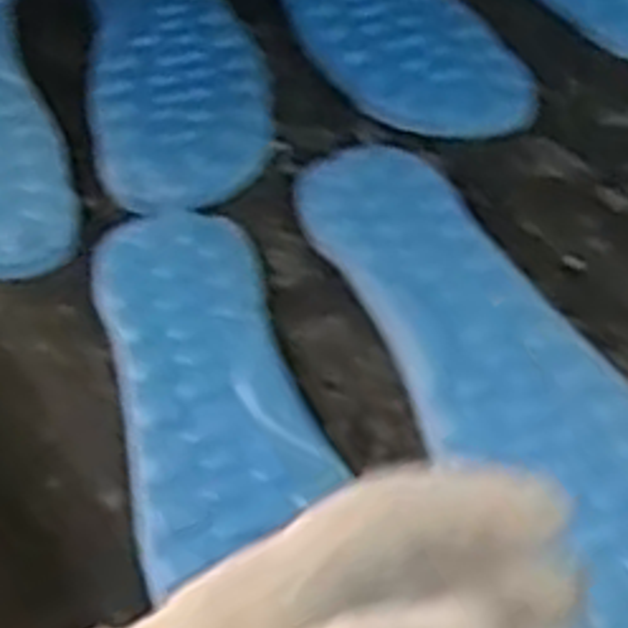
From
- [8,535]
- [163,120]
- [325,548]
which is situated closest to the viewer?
[325,548]

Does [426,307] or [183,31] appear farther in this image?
[183,31]

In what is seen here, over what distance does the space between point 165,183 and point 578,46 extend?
0.761 feet

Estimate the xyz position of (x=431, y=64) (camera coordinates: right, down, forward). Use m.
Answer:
(0.056, -0.118, 0.670)

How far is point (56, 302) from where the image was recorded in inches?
22.19

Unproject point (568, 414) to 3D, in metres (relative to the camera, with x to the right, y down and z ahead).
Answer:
(0.089, 0.035, 0.517)

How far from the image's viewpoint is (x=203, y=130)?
2.074 ft

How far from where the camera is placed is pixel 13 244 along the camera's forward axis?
57.6 centimetres

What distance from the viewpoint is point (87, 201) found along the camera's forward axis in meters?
0.600

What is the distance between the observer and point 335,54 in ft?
2.200

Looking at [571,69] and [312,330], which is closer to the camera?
[312,330]

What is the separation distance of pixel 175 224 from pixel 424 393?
133 millimetres

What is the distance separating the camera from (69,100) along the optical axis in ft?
2.114

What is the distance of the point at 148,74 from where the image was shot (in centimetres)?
65.2

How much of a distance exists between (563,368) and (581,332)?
2.5 cm

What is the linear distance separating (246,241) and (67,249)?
0.246 ft

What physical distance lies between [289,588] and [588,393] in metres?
0.249

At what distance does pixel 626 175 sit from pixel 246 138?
0.548ft

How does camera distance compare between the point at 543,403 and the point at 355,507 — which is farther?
the point at 543,403

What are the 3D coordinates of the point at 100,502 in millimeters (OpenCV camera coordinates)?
(-76, 67, 504)

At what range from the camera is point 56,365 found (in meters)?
0.542

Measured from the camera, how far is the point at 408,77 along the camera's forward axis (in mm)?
663

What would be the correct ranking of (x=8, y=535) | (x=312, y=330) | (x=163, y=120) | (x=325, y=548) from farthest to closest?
(x=163, y=120) > (x=312, y=330) > (x=8, y=535) > (x=325, y=548)
